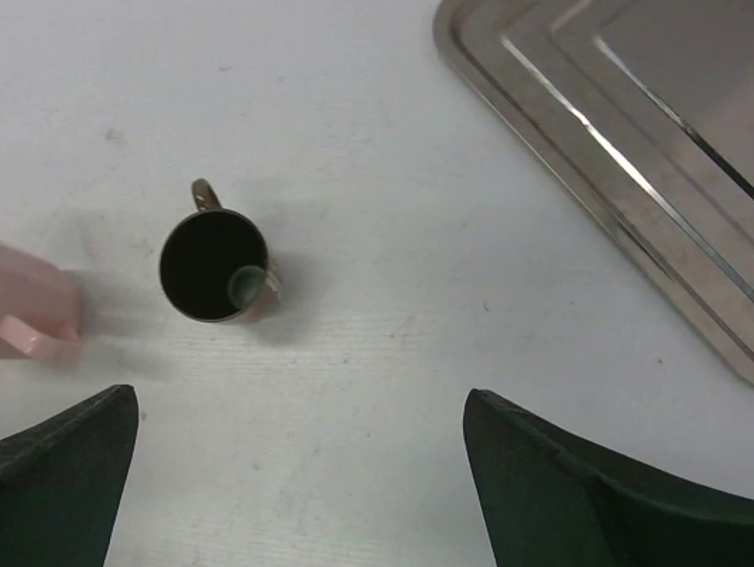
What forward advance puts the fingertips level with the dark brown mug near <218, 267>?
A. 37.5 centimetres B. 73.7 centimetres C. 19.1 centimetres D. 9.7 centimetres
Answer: C
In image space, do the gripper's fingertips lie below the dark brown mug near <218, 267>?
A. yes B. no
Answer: A
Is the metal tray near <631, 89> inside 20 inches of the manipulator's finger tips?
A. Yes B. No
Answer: A
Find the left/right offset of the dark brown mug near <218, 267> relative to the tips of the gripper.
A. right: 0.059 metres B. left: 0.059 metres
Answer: B
